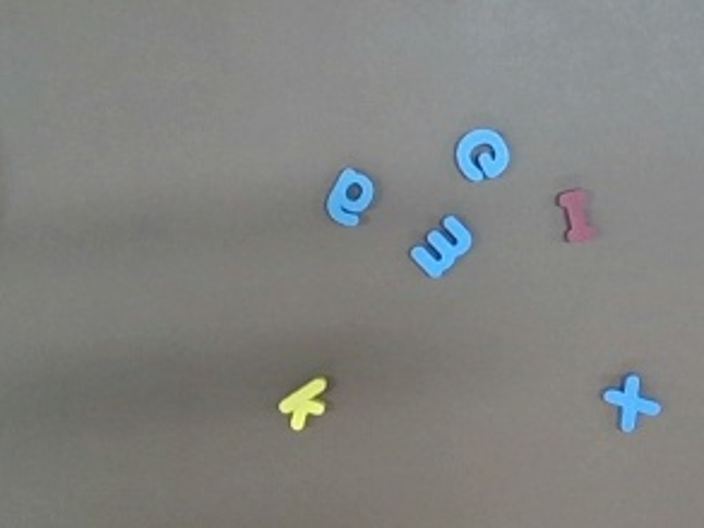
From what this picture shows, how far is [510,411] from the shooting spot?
595mm

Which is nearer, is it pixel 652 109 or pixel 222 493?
pixel 652 109

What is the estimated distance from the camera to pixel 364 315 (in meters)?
0.59

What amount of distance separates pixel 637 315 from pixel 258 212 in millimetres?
248

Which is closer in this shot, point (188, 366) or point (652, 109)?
point (652, 109)

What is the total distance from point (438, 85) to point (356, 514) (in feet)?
0.93

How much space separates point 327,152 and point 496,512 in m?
0.26

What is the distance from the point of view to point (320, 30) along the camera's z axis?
0.56 meters

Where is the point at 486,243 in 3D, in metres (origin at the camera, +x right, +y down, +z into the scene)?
(0.085, -0.013, 0.578)

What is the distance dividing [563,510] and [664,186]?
22.2 centimetres

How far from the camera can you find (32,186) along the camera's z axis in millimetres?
601

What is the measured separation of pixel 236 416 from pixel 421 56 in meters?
0.26

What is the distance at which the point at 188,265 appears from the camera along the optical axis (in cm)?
60.0

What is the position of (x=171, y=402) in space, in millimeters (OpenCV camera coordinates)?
(-113, 88, 617)

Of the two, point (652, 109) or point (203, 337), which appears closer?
point (652, 109)

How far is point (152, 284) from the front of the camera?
60.4 centimetres

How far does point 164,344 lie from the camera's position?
61.0 centimetres

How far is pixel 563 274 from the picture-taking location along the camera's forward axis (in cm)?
57.6

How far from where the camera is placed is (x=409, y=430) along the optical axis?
1.983 feet

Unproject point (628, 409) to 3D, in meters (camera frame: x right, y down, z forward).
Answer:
(0.176, 0.093, 0.579)

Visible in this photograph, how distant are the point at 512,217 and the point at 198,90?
20.8 centimetres
